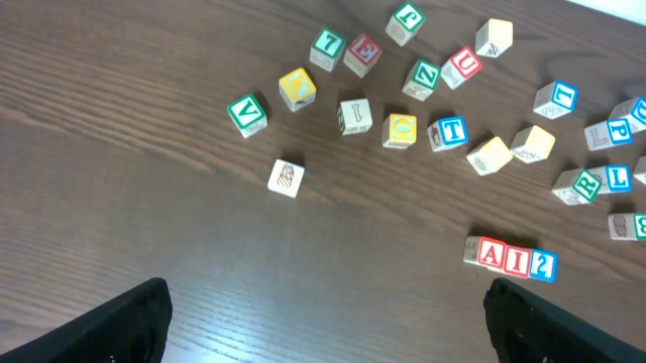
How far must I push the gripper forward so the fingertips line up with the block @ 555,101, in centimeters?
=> 31.3 centimeters along the approach axis.
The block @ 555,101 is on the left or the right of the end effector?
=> My answer: right.
